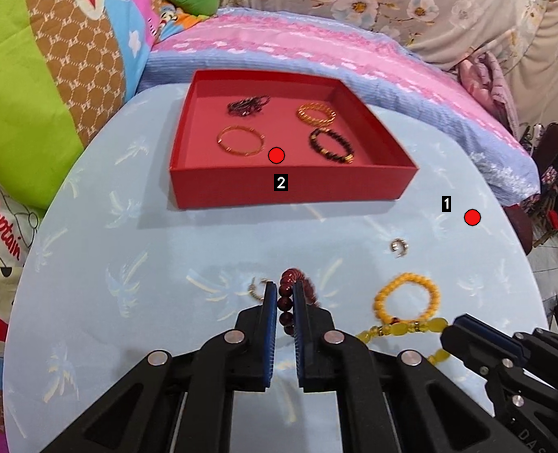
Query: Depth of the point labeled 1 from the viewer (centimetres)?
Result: about 28.2cm
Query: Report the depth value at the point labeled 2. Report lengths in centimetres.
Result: about 28.3cm
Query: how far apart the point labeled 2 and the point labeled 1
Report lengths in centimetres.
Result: about 29.0cm
